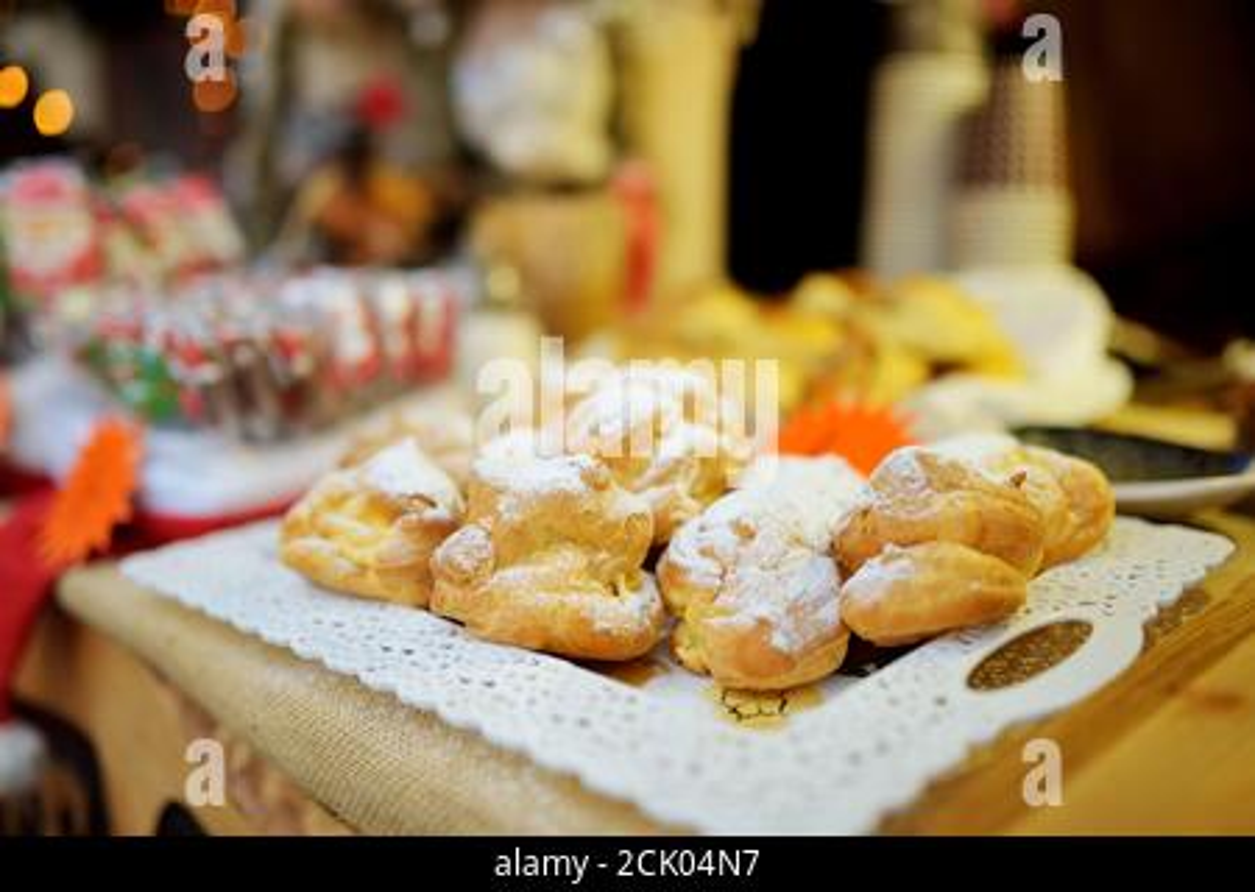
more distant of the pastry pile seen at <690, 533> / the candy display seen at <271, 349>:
The candy display.
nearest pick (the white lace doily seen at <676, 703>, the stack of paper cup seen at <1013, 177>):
The white lace doily.
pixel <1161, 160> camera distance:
5.6 feet.
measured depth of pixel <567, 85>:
5.3 feet.
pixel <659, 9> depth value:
5.5 feet.
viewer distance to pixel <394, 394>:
4.1 feet.
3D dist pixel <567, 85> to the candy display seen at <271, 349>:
2.0 feet.
